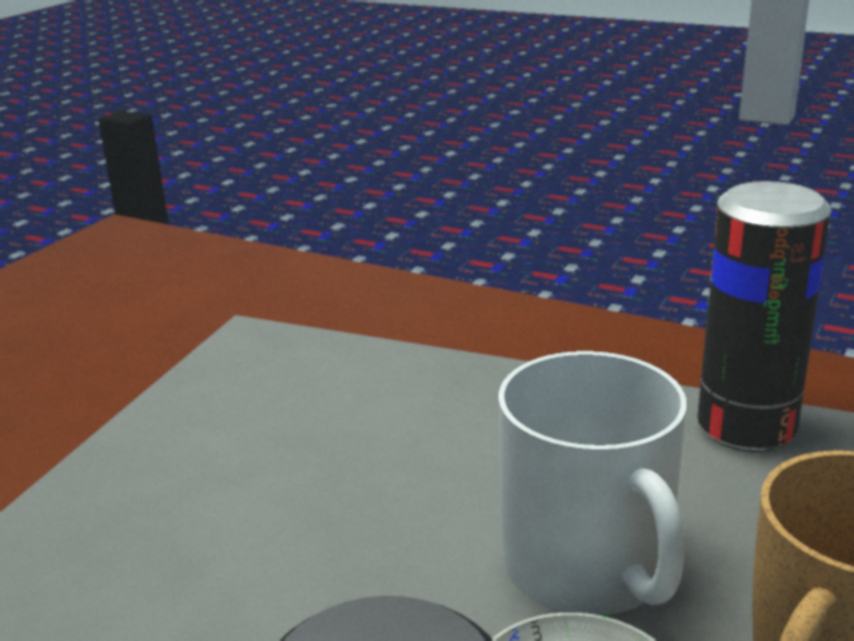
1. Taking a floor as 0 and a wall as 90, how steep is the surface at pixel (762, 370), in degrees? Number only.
90
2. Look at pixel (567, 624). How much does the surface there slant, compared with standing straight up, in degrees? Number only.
27
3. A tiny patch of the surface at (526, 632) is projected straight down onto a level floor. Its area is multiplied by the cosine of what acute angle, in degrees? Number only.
63
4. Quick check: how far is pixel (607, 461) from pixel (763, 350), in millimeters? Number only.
152
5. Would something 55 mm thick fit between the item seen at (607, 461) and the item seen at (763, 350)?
yes
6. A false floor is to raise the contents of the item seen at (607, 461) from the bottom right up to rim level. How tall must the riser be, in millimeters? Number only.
82
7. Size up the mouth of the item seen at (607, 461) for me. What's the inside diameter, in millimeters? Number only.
74
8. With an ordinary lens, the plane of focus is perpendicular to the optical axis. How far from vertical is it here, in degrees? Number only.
27
